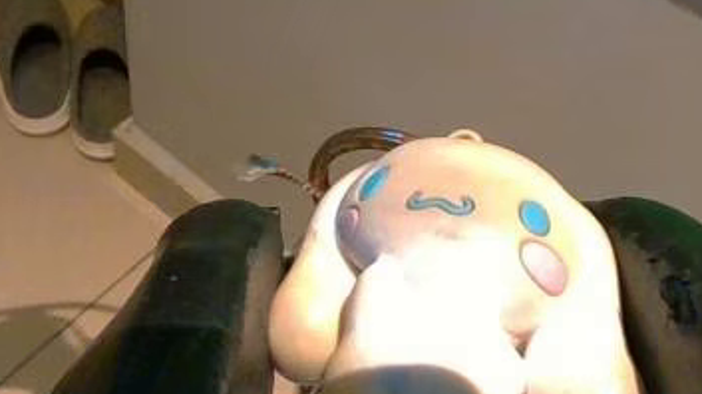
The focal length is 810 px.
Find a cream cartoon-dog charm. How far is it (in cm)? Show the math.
Position in the image: (448, 293)
Opposite edges: (281, 371), (615, 275)
Size in pixels = √((615 - 281)² + (371 - 275)²) = 348 px
Real size ≈ 3.5 cm
Depth = focal length · real size / size in pixels = 810 · 3.5 / 348 = 8.1 cm
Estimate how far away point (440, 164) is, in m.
0.09
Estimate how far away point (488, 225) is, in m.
0.08
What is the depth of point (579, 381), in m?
0.07
